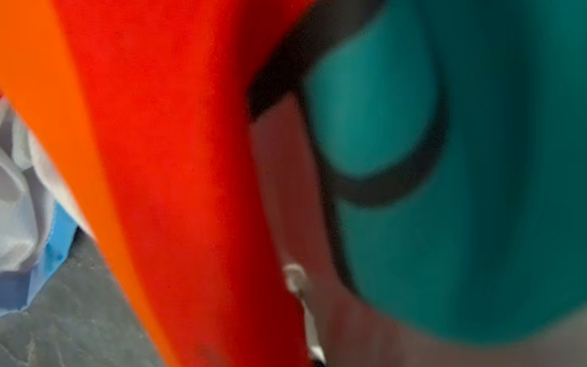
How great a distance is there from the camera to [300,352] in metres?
0.07

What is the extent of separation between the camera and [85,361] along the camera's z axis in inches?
9.39

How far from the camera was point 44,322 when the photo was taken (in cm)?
26.1

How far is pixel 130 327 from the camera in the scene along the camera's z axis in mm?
200

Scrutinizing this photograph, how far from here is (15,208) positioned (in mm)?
202
